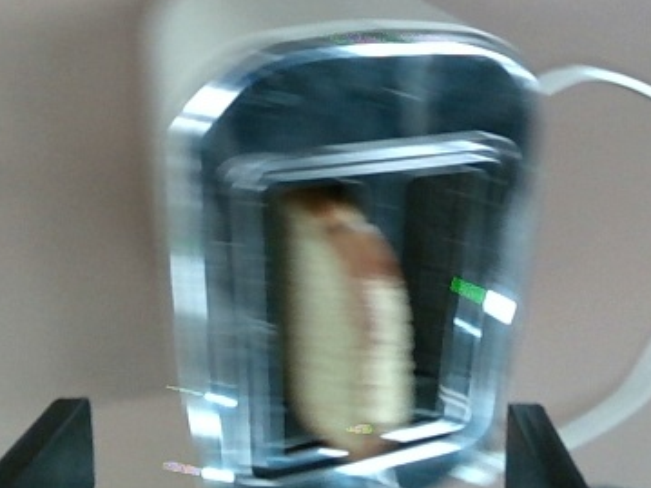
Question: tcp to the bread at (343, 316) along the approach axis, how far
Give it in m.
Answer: 0.103 m

